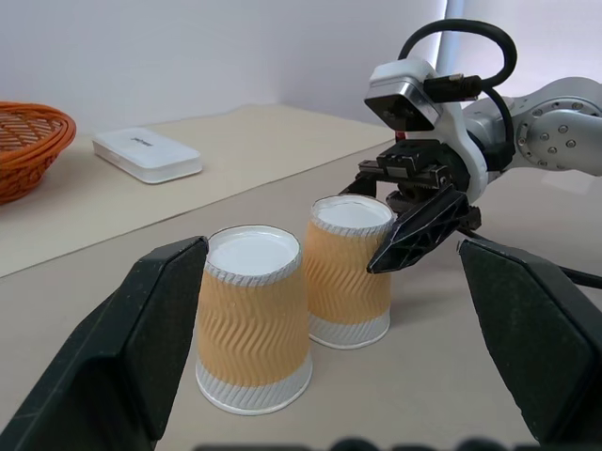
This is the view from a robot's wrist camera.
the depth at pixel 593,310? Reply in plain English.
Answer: The depth is 6.4 cm.
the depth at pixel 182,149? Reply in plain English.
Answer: The depth is 52.7 cm.
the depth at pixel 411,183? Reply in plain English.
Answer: The depth is 26.5 cm.
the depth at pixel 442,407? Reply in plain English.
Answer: The depth is 20.7 cm.
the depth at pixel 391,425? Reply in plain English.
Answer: The depth is 19.6 cm.
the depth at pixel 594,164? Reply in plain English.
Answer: The depth is 26.2 cm.
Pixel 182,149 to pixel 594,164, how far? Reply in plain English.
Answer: Roughly 46.5 cm in a straight line.
